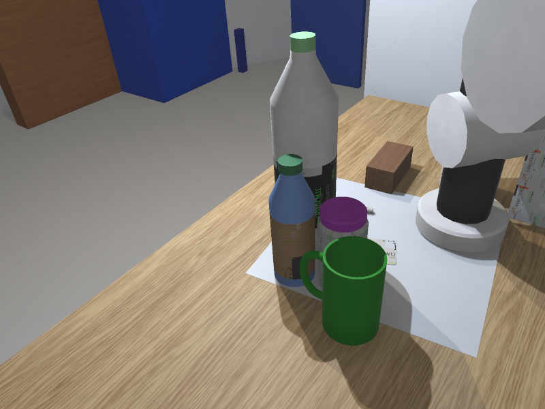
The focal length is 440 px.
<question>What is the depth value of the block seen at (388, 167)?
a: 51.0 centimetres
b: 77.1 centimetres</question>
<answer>b</answer>
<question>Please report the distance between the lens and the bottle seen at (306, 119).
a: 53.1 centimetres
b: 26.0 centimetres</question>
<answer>a</answer>
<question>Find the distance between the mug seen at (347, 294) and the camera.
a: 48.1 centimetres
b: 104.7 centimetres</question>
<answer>a</answer>
